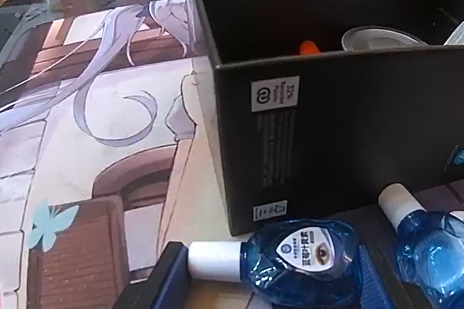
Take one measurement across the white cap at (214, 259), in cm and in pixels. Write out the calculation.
True size ≈ 1.3 cm
Opposite edges: (214, 281), (215, 241)
Size in pixels = √((215 - 214)² + (281 - 241)²) = 40 px
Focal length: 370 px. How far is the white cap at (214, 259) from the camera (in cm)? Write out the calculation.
Depth = focal length × true size / size in pixels = 370 × 1.3 / 40 = 12.0 cm
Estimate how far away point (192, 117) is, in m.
0.185
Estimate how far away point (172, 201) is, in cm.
14.8
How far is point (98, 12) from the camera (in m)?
0.278
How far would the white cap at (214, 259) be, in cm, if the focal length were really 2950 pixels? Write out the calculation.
Depth = focal length × true size / size in pixels = 2950 × 1.3 / 40 = 95.9 cm
